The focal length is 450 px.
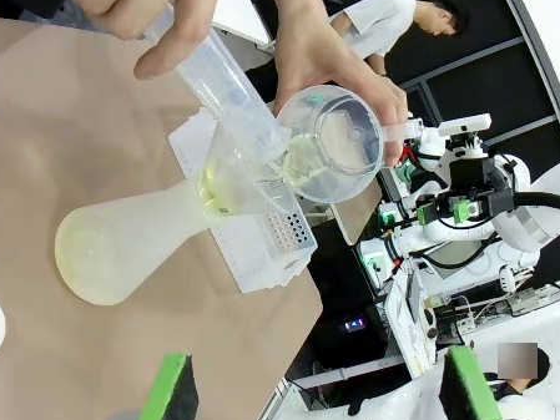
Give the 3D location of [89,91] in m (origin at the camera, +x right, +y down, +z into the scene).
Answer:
(-0.247, -0.154, 0.535)

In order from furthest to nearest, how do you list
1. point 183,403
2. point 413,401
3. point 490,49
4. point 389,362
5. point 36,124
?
point 490,49, point 389,362, point 413,401, point 36,124, point 183,403

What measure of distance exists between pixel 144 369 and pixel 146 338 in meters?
0.04

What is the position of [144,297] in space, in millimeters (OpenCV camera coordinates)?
(-156, 97, 492)

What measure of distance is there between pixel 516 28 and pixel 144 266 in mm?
4864

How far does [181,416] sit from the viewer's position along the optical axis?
128mm

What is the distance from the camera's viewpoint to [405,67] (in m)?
4.55

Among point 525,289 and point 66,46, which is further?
point 525,289

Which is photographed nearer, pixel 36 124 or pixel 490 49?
pixel 36 124

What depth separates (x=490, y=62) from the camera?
420.3 centimetres

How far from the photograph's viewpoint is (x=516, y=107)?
13.790 feet

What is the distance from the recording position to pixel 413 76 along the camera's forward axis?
4.55 metres

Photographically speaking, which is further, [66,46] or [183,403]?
[66,46]

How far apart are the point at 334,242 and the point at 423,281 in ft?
3.33

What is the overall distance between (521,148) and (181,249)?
4564 mm

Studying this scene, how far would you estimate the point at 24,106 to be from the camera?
1.392 feet

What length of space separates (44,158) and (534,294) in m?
4.78

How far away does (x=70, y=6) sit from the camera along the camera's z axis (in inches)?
49.50

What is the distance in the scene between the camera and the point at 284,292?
80.9 centimetres

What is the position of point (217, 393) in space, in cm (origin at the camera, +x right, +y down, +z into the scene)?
(-8.2, 22.9, 53.2)

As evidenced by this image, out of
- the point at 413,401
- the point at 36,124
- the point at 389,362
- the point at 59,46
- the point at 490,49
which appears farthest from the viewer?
the point at 490,49

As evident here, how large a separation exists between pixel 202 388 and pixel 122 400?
131 millimetres

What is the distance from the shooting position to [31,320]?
0.35 m
